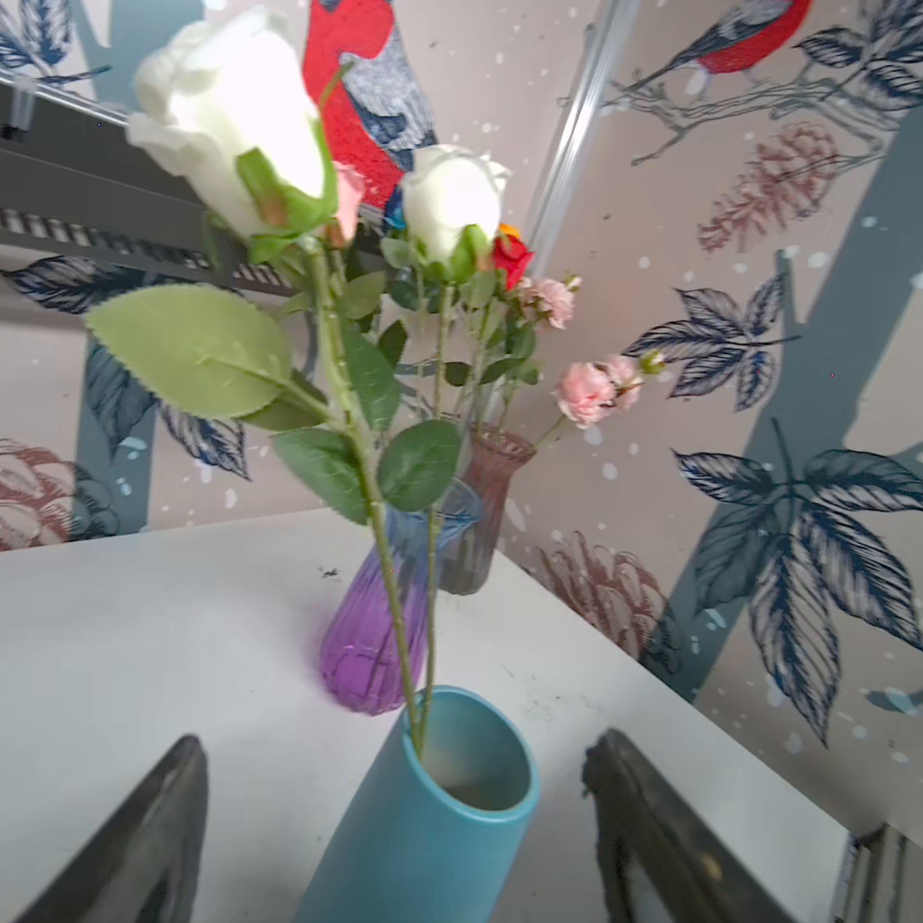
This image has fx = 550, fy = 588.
Needed: the hand-frame displacement taking the fingertips to the blue vase @ x=414, y=868. (in cm) Right 0.9 cm, down 18.3 cm, forward 8.0 cm
Gripper vs the white rose @ x=222, y=98 in the camera picture: move up or move down to point straight at it? Up
Along the approach axis only, how far from the fingertips to the white rose @ x=222, y=98 (cm)? 10.9 cm
Relative to my fingertips, how far to the side is the white rose @ x=222, y=98 (cm)? Left 4.4 cm
